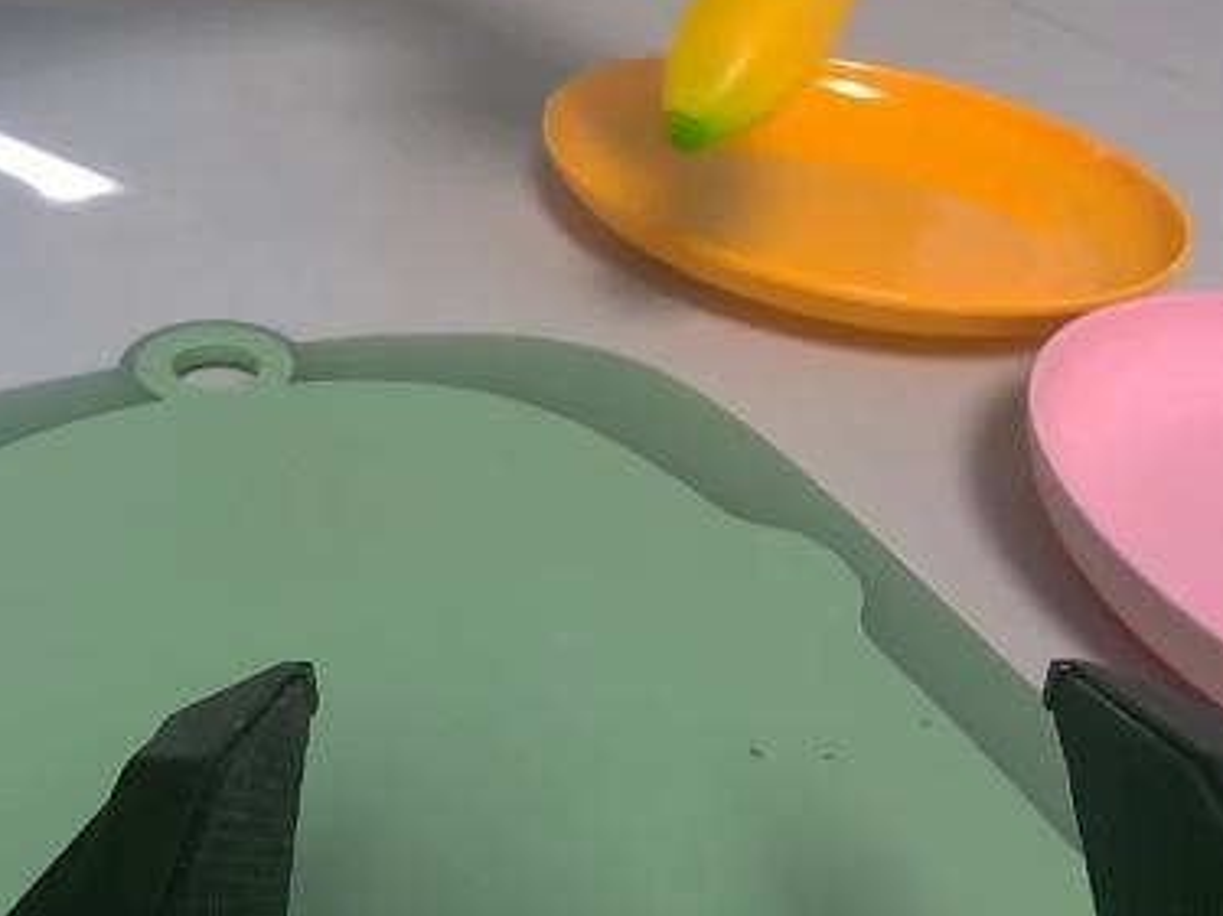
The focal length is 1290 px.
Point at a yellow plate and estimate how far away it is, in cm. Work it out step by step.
Location: (908, 200)
Edge pixels: (550, 151), (1189, 242)
Size in the image = √((1189 − 550)² + (242 − 151)²) = 645 px
True size ≈ 19.2 cm
Distance = focal length × true size / size in the image = 1290 × 19.2 / 645 = 38.4 cm
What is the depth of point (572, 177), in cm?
37.5
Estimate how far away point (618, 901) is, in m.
0.199
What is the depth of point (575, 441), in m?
0.290
